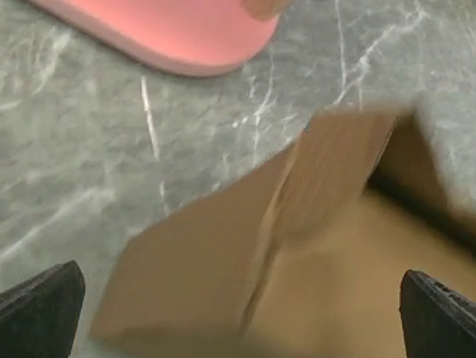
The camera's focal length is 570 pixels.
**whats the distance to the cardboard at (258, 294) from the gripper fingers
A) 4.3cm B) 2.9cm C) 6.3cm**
B)

